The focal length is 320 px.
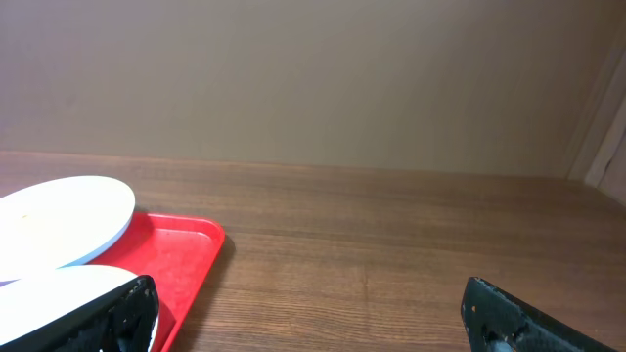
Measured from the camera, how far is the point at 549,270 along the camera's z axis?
390 mm

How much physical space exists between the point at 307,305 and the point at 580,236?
42.7 centimetres

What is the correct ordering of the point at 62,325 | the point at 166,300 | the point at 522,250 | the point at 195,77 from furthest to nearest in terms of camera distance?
the point at 195,77 → the point at 522,250 → the point at 166,300 → the point at 62,325

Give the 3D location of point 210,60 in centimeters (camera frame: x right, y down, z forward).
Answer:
(-17.5, -20.2, 55.6)

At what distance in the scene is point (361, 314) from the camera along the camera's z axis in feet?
1.037

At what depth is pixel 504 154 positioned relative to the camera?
0.620 metres

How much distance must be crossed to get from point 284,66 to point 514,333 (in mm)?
544

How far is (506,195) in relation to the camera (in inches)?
22.31

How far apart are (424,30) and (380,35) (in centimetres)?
7.3

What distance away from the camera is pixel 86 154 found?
63.8cm

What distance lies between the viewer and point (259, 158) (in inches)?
25.08

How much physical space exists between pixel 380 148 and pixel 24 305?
0.547m

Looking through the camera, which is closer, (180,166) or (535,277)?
(535,277)

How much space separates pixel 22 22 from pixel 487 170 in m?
0.892

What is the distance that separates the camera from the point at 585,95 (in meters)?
0.564

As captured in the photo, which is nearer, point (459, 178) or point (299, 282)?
point (299, 282)

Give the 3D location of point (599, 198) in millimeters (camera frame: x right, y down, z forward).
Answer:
(528, 44, 574)

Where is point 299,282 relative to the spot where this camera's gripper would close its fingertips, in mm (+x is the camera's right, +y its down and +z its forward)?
(-11, 84, 257)

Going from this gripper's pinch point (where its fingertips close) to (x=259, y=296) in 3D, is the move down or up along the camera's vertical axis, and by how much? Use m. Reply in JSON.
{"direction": "down", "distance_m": 0.092}

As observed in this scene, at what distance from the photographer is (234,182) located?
1.833 feet

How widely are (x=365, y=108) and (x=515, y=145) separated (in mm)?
305

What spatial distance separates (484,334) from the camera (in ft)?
0.273

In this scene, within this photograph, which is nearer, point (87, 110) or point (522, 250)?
point (522, 250)

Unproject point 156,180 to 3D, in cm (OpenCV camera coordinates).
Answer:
(-26.7, 1.0, 55.1)

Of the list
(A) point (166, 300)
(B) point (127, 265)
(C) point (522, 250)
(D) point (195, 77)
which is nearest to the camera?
(A) point (166, 300)

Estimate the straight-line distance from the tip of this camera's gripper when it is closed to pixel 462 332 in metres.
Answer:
0.280

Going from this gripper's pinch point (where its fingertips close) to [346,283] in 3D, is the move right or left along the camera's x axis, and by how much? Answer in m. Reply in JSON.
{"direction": "right", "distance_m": 0.041}
